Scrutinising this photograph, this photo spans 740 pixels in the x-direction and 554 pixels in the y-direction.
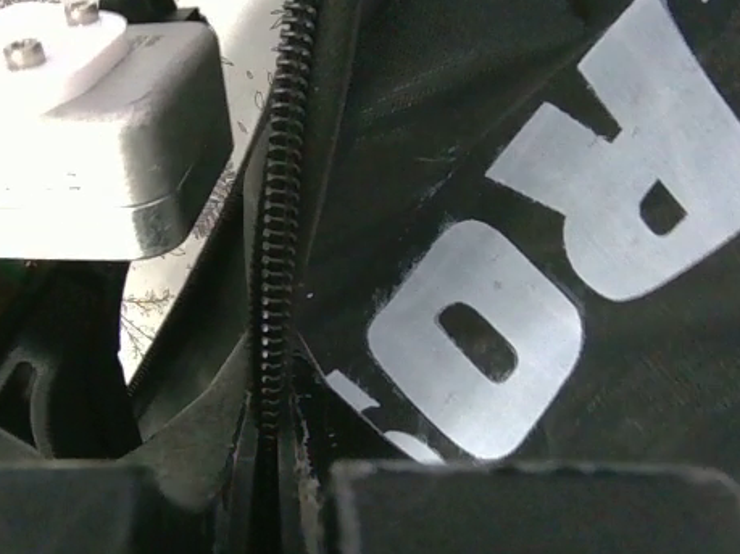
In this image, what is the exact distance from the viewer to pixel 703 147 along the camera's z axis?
228 millimetres

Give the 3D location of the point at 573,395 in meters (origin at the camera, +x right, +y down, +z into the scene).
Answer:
(0.068, 0.041, 0.252)

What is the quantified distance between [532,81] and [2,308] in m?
0.170

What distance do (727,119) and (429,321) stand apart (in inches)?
4.35

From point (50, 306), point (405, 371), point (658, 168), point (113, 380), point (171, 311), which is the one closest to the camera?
point (50, 306)

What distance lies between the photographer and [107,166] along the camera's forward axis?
99 mm

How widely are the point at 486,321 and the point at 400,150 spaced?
67 mm

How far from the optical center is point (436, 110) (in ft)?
0.736

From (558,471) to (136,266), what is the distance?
0.265m

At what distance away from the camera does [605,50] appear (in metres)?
0.223

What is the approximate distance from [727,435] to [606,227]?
0.080m

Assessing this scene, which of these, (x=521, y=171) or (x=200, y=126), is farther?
(x=521, y=171)

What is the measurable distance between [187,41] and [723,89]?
177mm

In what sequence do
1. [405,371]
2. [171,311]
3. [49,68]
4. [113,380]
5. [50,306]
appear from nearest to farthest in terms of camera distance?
[49,68] < [50,306] < [113,380] < [405,371] < [171,311]

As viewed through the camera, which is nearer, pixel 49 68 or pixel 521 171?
pixel 49 68

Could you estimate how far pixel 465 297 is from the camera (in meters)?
0.246

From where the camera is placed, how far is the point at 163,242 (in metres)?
0.108

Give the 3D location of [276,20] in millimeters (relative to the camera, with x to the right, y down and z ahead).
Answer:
(-35, -94, 250)

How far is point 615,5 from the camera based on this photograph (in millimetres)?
219

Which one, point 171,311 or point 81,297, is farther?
point 171,311

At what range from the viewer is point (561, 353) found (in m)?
0.249

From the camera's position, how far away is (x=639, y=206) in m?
0.235

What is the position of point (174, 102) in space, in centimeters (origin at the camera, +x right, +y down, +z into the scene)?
(-3.0, -2.7, 10.3)
